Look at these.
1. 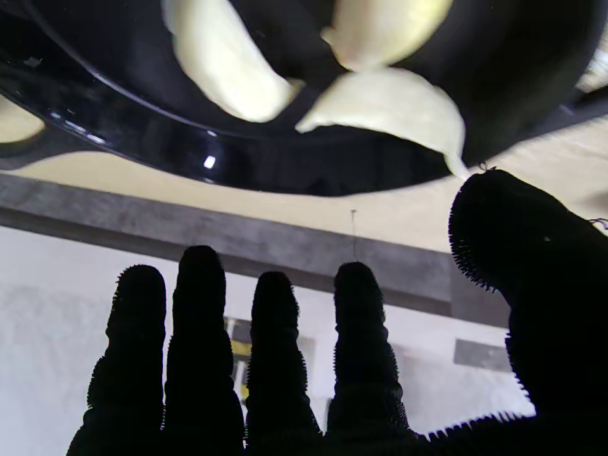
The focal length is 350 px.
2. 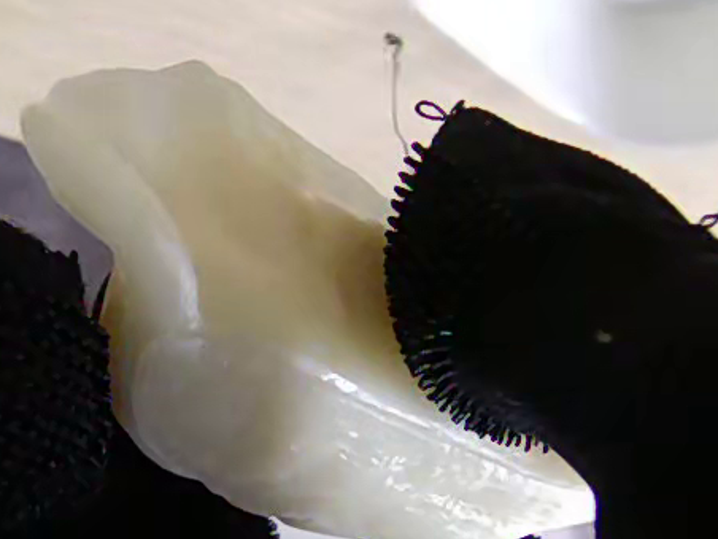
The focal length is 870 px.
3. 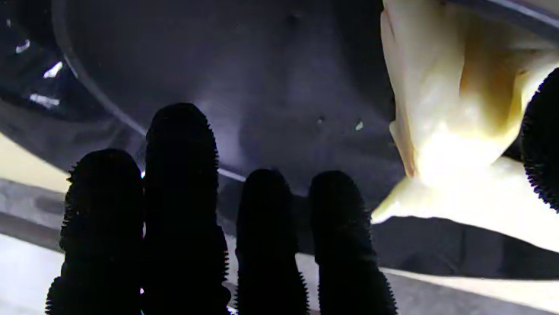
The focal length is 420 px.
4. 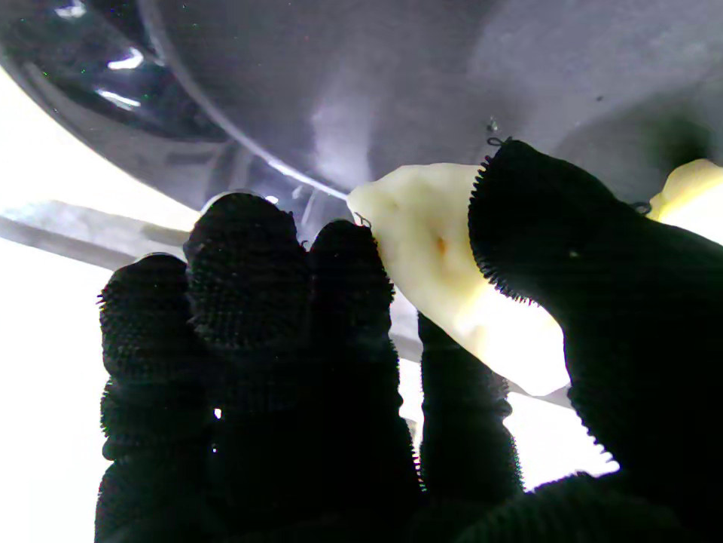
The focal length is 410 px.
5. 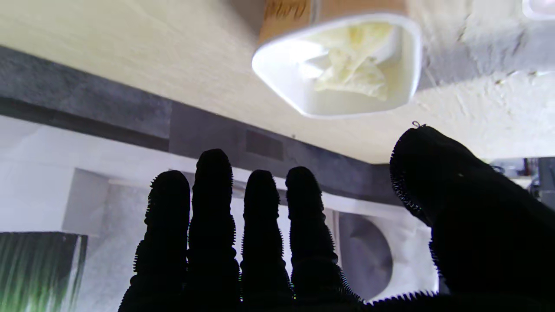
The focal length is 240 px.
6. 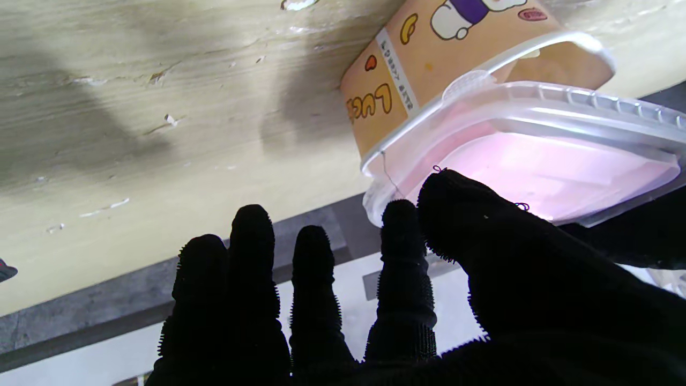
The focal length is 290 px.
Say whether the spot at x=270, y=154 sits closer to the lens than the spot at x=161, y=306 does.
yes

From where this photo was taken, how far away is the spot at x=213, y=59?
about 0.125 m

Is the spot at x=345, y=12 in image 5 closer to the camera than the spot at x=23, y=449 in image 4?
yes

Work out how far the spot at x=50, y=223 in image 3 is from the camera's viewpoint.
about 0.484 m

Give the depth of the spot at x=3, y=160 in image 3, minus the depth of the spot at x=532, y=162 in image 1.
0.193 m

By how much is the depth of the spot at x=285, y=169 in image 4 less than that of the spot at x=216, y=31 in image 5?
0.042 m

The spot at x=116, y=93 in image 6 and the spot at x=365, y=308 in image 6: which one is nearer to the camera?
the spot at x=116, y=93 in image 6

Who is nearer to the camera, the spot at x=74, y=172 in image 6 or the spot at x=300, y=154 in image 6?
the spot at x=74, y=172 in image 6

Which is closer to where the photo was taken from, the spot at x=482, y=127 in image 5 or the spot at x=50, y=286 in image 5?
the spot at x=50, y=286 in image 5

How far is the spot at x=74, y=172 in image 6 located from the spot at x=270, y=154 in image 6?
about 0.120 m

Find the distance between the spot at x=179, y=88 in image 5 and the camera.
about 0.371 m

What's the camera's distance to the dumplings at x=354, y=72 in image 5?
about 0.268 m

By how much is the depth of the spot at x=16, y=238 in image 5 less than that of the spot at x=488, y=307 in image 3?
0.198 m

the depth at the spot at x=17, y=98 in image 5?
about 0.277 m

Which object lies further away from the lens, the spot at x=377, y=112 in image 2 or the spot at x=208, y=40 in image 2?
the spot at x=377, y=112 in image 2

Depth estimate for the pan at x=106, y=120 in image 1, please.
about 0.184 m

